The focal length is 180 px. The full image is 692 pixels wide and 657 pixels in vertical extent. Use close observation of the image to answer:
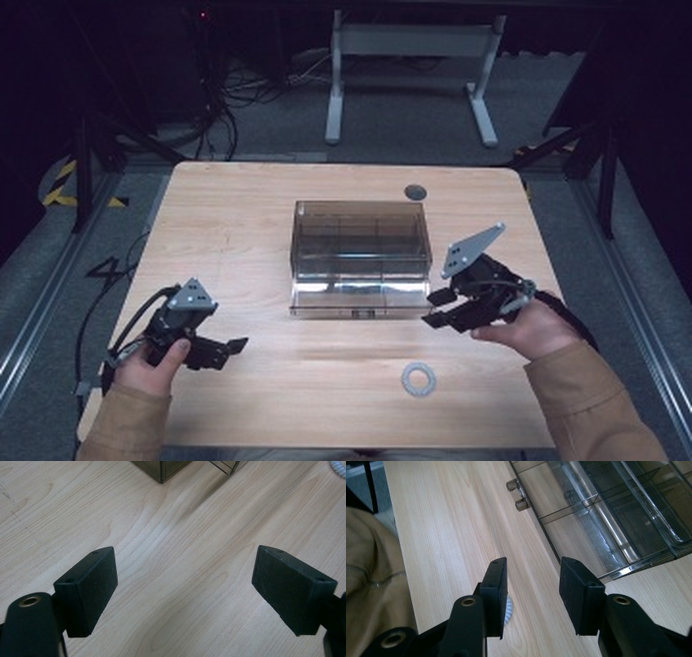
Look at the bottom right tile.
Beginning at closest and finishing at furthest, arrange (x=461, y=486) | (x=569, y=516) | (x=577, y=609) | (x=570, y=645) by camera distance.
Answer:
(x=577, y=609)
(x=570, y=645)
(x=569, y=516)
(x=461, y=486)

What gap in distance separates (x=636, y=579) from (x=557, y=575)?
0.339 feet

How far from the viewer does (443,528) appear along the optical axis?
264 mm

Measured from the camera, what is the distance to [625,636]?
0.051m

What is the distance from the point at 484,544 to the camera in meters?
0.255

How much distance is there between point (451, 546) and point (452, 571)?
0.038 meters

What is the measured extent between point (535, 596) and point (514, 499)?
14.8 cm

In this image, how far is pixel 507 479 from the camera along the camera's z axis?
28.2 centimetres

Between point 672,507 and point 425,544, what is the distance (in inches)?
13.91

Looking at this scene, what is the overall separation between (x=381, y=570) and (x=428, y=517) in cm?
12.6

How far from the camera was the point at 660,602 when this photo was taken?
0.225 m

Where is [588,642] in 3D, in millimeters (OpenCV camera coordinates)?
(86, 102, 216)

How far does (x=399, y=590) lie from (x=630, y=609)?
31.0cm

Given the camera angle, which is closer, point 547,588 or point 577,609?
point 577,609

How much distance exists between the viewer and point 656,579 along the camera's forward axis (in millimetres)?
233

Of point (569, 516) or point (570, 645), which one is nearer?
point (570, 645)

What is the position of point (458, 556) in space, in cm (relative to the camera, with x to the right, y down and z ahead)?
(-8.6, -0.4, 25.2)

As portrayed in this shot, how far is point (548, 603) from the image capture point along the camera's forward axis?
9.07 inches

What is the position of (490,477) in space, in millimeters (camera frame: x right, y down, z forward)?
(-45, -131, 286)

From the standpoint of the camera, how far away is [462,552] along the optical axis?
0.253 m

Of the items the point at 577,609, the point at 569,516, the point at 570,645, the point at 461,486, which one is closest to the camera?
the point at 577,609

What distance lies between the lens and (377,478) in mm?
1029

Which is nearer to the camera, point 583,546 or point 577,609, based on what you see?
point 577,609
